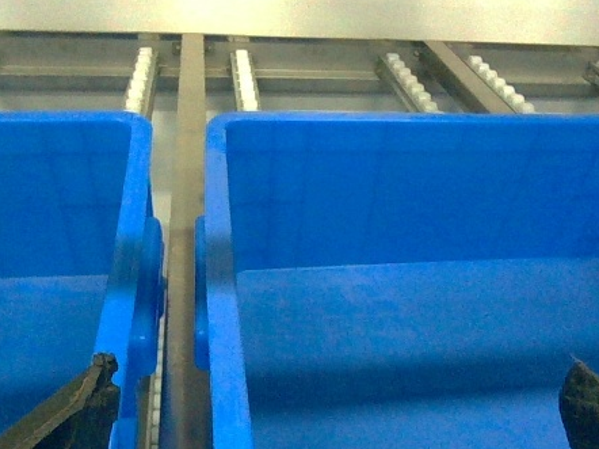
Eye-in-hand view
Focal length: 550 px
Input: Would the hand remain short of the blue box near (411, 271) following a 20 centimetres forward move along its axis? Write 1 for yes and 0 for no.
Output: 1
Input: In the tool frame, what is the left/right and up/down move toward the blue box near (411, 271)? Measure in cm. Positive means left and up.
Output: [-10.1, -20.6]
